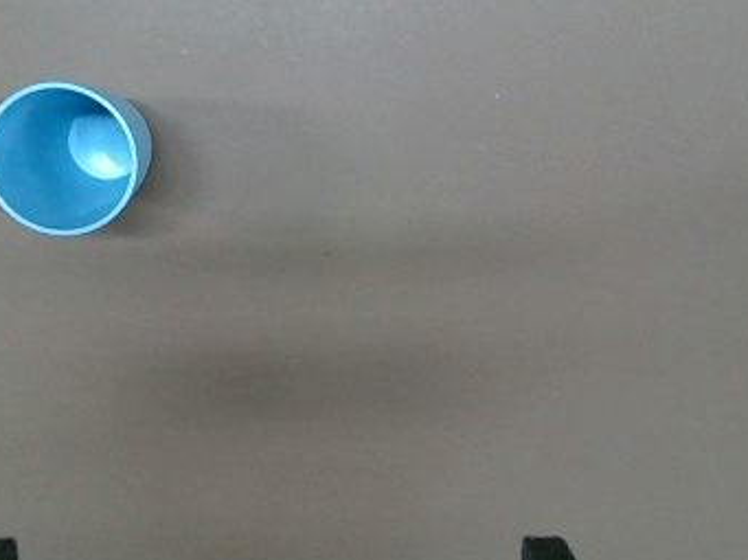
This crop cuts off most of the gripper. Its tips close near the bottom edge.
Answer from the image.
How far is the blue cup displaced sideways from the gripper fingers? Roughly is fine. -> 150 mm to the left
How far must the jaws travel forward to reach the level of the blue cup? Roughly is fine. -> Roughly 362 mm
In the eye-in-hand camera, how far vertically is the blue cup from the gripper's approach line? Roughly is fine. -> 84 mm up
